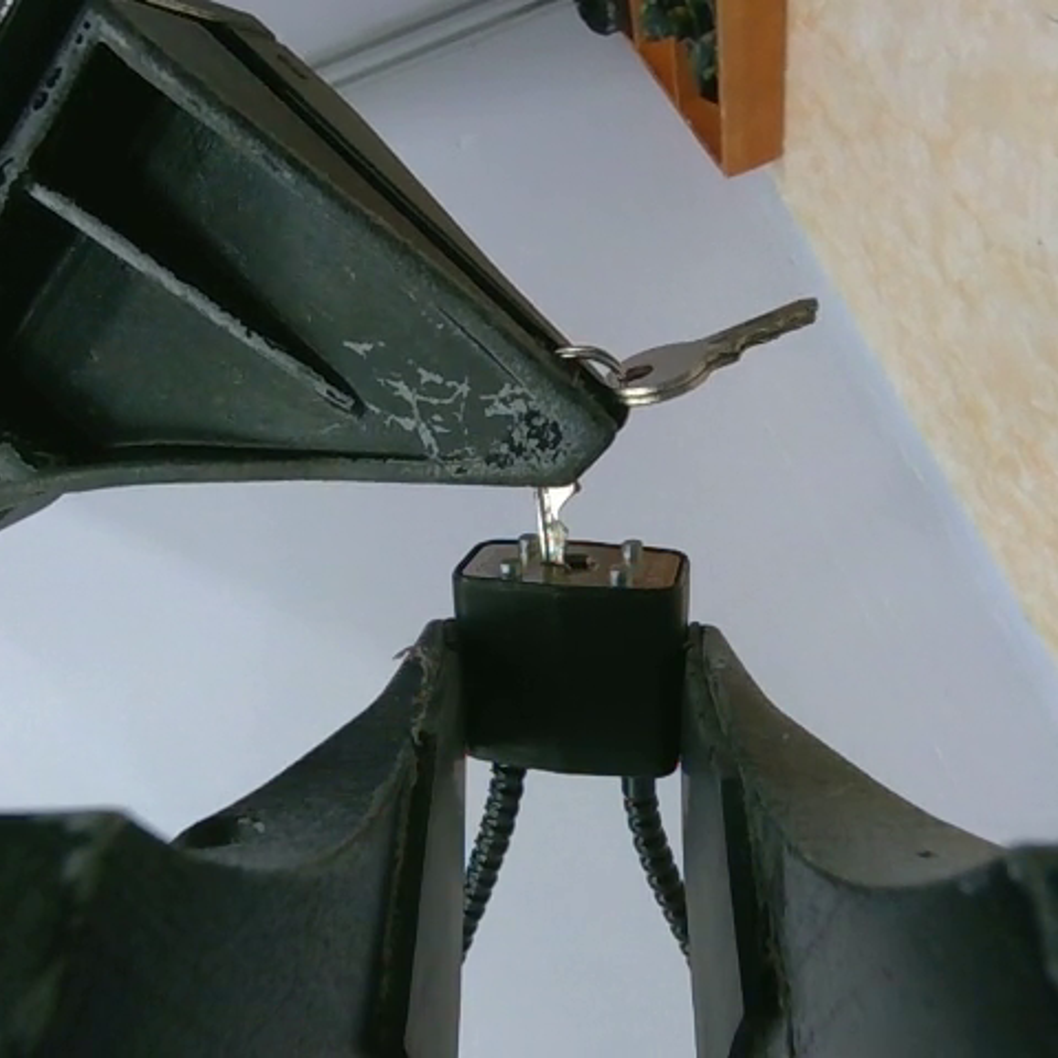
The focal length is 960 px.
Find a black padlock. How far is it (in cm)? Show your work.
Location: (571, 629)
Edges: (564, 771), (573, 542)
Apparent size = √((573 - 564)² + (771 - 542)²) = 229 px
Actual size ≈ 3.3 cm
Distance from the camera = focal length · actual size / apparent size = 960 · 3.3 / 229 = 13.8 cm
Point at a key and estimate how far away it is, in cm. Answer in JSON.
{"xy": [668, 369], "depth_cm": 13.3}
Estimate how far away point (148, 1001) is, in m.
0.033
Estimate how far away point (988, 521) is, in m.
0.656
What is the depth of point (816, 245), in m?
0.749
